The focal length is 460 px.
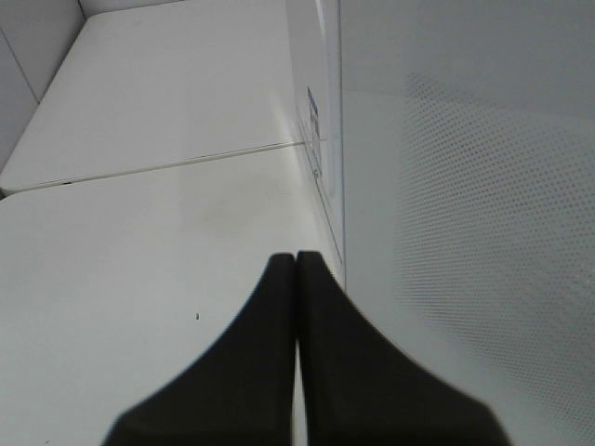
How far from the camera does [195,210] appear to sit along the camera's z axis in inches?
18.93

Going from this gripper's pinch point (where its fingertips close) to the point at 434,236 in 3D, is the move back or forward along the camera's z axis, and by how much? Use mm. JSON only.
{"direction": "forward", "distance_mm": 123}

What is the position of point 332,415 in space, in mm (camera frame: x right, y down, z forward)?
(4, 26, 56)

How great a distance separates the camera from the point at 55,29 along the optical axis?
0.857 m

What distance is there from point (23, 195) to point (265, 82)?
1.184ft

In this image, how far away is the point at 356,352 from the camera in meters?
0.075

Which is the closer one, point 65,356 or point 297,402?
point 297,402

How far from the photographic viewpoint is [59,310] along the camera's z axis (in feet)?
1.290

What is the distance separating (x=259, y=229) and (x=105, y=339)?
164mm

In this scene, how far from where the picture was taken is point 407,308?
30.2 centimetres

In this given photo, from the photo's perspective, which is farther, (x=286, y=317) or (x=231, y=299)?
(x=231, y=299)

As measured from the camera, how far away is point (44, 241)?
465 mm

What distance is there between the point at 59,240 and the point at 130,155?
0.151 meters

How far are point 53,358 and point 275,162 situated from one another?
0.294 metres

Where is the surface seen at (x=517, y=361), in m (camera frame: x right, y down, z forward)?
(0.113, 0.081, 0.235)

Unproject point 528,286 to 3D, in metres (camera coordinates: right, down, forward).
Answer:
(0.102, 0.037, 0.204)

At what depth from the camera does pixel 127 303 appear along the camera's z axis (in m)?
0.392

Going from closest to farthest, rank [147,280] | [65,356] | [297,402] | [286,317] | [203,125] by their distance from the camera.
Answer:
[286,317] < [297,402] < [65,356] < [147,280] < [203,125]

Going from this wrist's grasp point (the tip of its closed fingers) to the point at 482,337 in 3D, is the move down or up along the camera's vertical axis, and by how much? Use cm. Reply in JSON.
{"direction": "down", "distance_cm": 4.2}

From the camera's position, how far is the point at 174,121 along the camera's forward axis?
63.4 cm

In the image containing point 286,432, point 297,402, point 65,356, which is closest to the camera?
point 286,432

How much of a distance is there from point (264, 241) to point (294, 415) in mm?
169

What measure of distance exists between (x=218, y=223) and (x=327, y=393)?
16.00 inches

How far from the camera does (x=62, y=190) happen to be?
53.1 cm

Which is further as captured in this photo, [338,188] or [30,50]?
[30,50]

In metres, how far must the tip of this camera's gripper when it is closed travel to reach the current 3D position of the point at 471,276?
0.144

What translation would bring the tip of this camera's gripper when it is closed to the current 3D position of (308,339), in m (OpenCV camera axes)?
(0.002, -0.007, -0.037)
